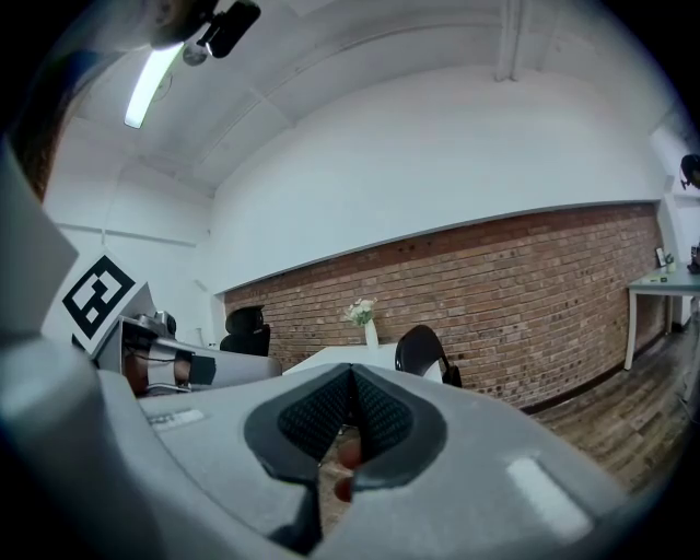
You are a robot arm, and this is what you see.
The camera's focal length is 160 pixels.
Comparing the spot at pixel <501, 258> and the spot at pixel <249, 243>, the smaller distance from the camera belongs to the spot at pixel <501, 258>.
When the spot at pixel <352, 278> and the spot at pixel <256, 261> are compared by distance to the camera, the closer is the spot at pixel <352, 278>.
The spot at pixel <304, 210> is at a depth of 1.2 m.
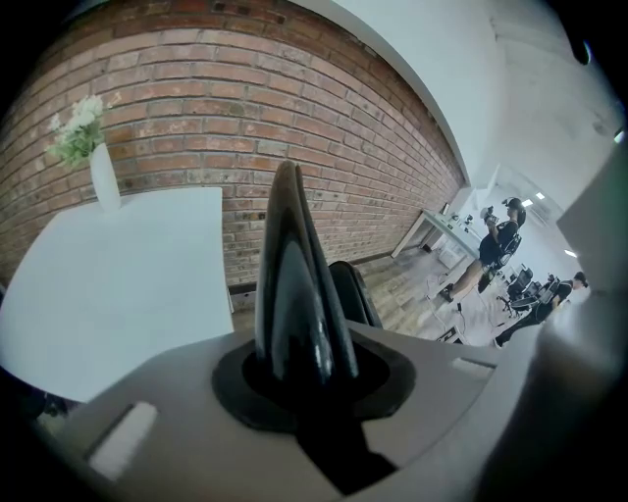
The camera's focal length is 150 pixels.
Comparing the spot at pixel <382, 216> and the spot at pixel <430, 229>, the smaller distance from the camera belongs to the spot at pixel <382, 216>.
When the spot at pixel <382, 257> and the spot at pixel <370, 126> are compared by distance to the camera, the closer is the spot at pixel <370, 126>.
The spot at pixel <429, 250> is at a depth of 2.4 m.
